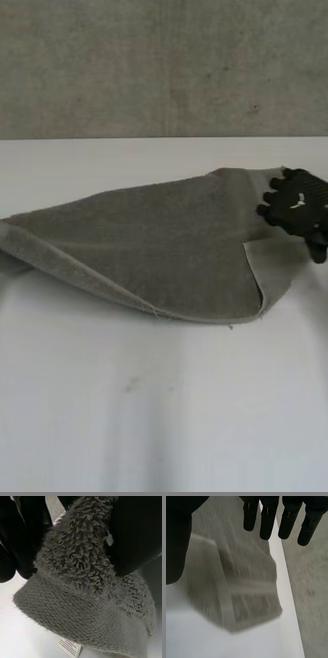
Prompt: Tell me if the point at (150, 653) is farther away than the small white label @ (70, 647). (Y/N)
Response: N

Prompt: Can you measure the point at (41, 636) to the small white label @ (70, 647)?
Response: 0.067 m

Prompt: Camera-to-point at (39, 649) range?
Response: The point at (39, 649) sits about 0.347 m away.

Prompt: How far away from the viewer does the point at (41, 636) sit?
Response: 0.364 m or so.

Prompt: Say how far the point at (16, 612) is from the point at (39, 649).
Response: They're about 0.132 m apart.

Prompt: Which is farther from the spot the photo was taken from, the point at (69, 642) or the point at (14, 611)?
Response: That would be the point at (14, 611).

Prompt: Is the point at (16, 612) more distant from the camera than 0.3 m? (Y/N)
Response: Y

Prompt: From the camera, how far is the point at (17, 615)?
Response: That's 0.447 m.

